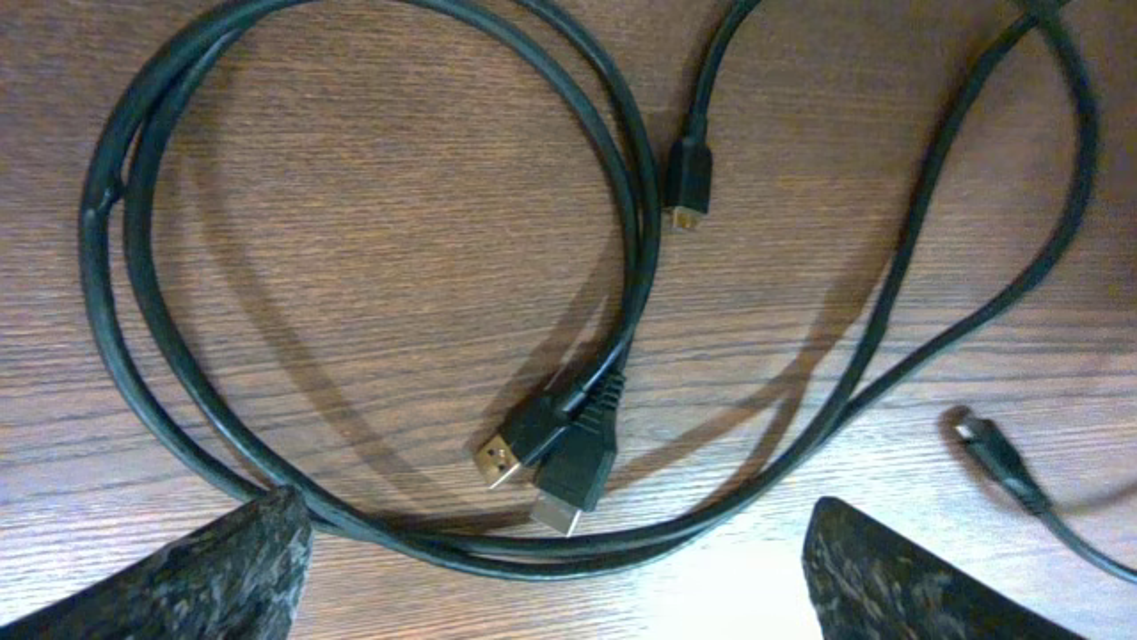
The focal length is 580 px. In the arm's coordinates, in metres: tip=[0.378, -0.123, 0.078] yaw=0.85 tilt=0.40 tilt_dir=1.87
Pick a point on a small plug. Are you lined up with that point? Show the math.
Small plug: pixel (988, 445)
Where the gripper would land: (505, 394)
Offset right in the image: about 0.186 m
Offset up in the image: about -0.027 m
Image right, in the arm's axes = (cos(yaw), sin(yaw)) = (cos(0.85), sin(0.85)) = (0.660, 0.751)
Image up, in the arm's axes = (-sin(yaw), cos(yaw)) = (-0.751, 0.660)
Move = offset right * image right + offset up * image up = 0.186 * (0.660, 0.751) + (-0.027) * (-0.751, 0.660) = (0.143, 0.122) m
Target = tip + move = (0.378, -0.123) + (0.143, 0.122) = (0.521, -0.001) m
Length of the move = sqrt(0.143^2 + 0.122^2) = 0.188 m
Lined up (within 0.02 m)? 0.188 >= 0.02, so no
